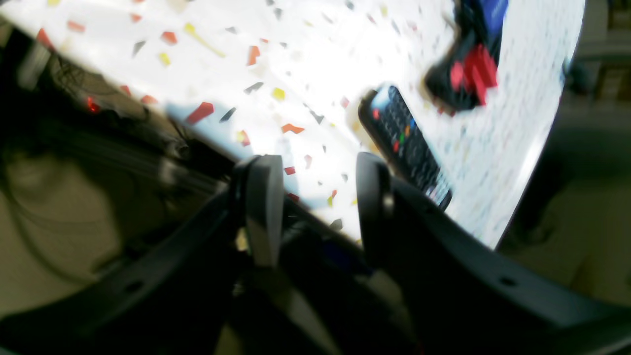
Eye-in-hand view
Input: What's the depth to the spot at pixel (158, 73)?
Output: approx. 17.3 cm
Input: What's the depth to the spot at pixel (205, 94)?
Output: approx. 19.0 cm
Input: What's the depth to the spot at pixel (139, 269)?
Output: approx. 6.0 cm
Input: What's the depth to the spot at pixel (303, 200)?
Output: approx. 24.3 cm
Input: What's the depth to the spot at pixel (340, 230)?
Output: approx. 27.2 cm
